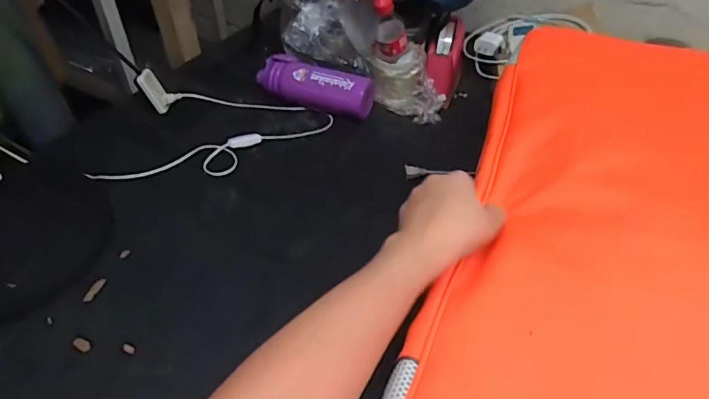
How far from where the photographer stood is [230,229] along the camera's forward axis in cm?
69.4

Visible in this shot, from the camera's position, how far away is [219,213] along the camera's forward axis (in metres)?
0.712

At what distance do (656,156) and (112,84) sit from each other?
118.2cm

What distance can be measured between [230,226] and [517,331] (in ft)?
1.554

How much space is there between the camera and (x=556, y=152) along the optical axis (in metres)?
0.478

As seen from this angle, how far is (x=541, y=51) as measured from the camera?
626mm

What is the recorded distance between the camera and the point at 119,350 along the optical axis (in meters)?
0.574

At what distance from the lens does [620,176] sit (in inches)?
16.96

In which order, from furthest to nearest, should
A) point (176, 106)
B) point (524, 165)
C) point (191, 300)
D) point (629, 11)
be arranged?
point (629, 11) → point (176, 106) → point (191, 300) → point (524, 165)

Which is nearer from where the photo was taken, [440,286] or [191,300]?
[440,286]

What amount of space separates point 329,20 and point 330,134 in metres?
0.222

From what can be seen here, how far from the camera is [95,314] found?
612mm

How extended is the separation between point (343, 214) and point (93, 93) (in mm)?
764

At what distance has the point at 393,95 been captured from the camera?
3.024ft

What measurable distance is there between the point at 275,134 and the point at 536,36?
46.8cm

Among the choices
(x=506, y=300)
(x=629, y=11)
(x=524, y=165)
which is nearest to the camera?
(x=506, y=300)

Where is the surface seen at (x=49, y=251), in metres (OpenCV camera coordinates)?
(-0.409, 0.070, 0.644)

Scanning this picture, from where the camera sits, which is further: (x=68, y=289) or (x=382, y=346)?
(x=68, y=289)

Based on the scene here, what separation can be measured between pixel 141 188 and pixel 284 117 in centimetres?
30.2

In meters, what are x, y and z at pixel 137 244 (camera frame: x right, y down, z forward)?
(-0.308, 0.064, 0.682)

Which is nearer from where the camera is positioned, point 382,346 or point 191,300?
point 382,346

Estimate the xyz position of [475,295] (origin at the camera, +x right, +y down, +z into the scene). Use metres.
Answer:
(0.090, 0.071, 0.358)

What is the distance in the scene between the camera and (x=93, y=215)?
694 mm
